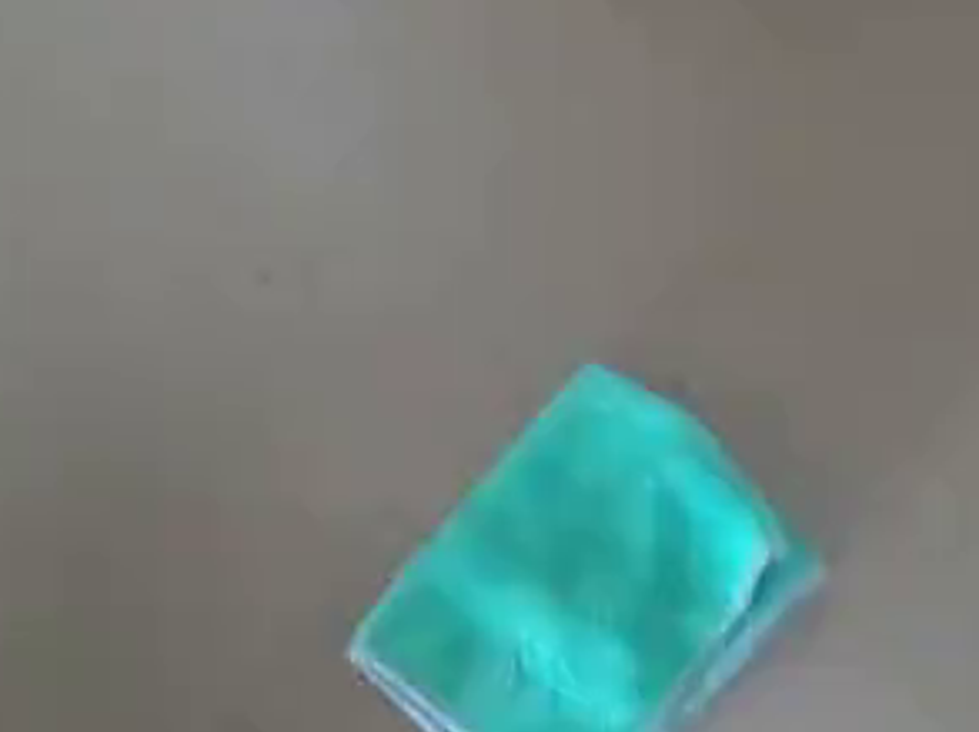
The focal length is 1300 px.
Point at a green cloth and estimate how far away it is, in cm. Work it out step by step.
Location: (599, 583)
Opposite edges: (472, 494), (701, 700)
Size in the image = √((701 − 472)² + (700 − 494)²) = 308 px
Physical size ≈ 11.3 cm
Distance = focal length × physical size ÷ size in the image = 1300 × 11.3 ÷ 308 = 47.7 cm
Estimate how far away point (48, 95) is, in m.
0.585
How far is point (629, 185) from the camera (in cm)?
54.0
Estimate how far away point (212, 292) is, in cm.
54.4
